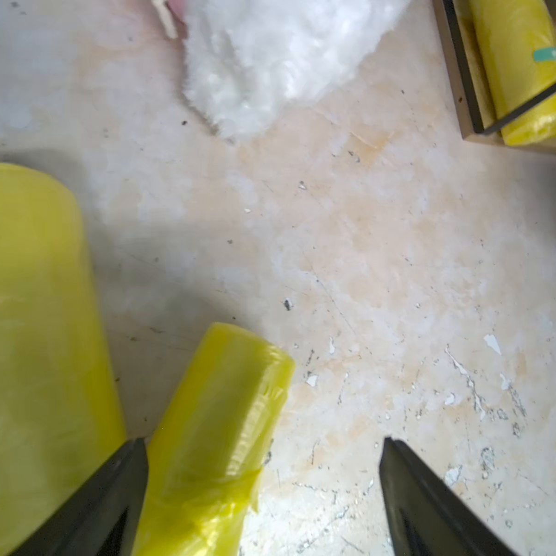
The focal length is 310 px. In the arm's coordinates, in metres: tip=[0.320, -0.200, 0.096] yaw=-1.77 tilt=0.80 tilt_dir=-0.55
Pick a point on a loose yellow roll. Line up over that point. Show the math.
Loose yellow roll: pixel (215, 413)
Going straight down, the gripper lands at: (240, 435)
Gap right in the picture: about -0.010 m
Gap up in the picture: about 0.008 m
Picture right, in the arm's axes = (cos(yaw), sin(yaw)) = (cos(-1.77), sin(-1.77)) = (-0.198, -0.980)
Picture up, in the arm's axes = (-sin(yaw), cos(yaw)) = (0.980, -0.198)
Move = gap right * picture right + gap up * picture up = -0.010 * (-0.198, -0.980) + 0.008 * (0.980, -0.198) = (0.010, 0.008) m
Target = tip + move = (0.320, -0.200) + (0.010, 0.008) = (0.330, -0.192) m
Distance to move = sqrt(0.010^2 + 0.008^2) = 0.013 m
Lined up before the move (within 0.02 m)? 0.013 < 0.02, so yes
